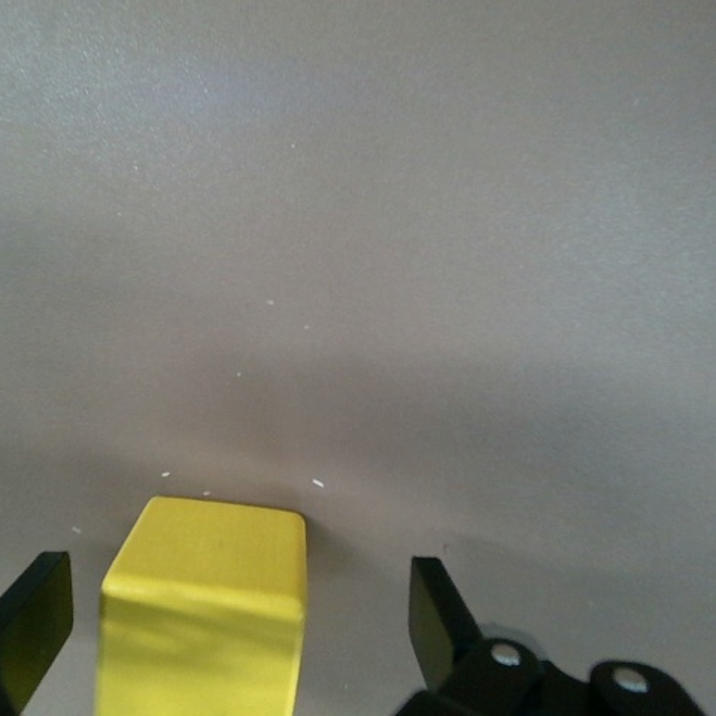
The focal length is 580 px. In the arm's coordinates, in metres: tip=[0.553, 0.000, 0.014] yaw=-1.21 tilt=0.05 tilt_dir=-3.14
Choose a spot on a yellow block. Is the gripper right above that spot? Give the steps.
Yellow block: at (206, 581)
Spot straight below the gripper: (246, 570)
Gap right in the image: about -0.007 m
Gap up in the image: about 0.012 m
Image right, in the arm's axes = (cos(yaw), sin(yaw)) = (cos(-1.21), sin(-1.21)) = (0.353, -0.936)
Image up, in the arm's axes = (-sin(yaw), cos(yaw)) = (0.936, 0.353)
Move = gap right * image right + gap up * image up = -0.007 * (0.353, -0.936) + 0.012 * (0.936, 0.353) = (0.009, 0.011) m
Target = tip + move = (0.553, 0.000) + (0.009, 0.011) = (0.562, 0.011) m
Length of the move = sqrt(0.009^2 + 0.011^2) = 0.014 m
Lined up (within 0.02 m)? 0.014 < 0.02, so yes
